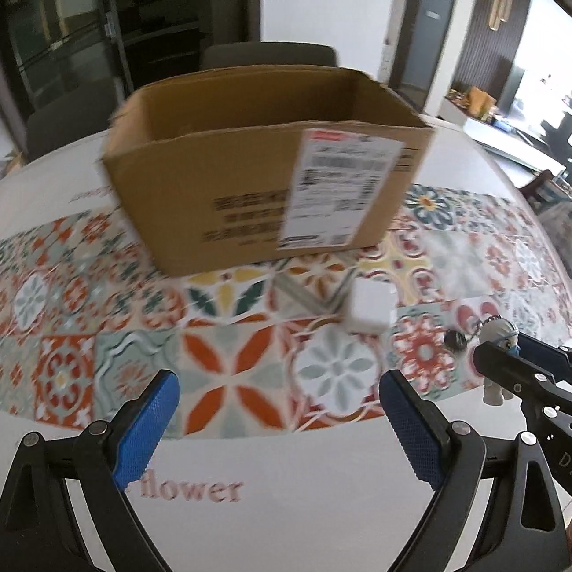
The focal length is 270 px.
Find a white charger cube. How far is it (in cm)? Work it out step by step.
Position in the image: (371, 300)
Opposite edges: (368, 334), (374, 280)
Apparent size = sqrt((374 - 368)**2 + (334 - 280)**2) = 54 px
True size ~ 4.8 cm
Depth = focal length * true size / apparent size = 270 * 4.8 / 54 = 24.0 cm
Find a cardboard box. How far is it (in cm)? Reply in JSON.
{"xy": [227, 167], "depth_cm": 15.4}
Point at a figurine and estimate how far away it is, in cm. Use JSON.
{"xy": [498, 330], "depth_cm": 11.5}
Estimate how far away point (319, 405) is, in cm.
21.0
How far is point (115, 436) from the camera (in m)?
0.065
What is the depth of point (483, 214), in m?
0.329
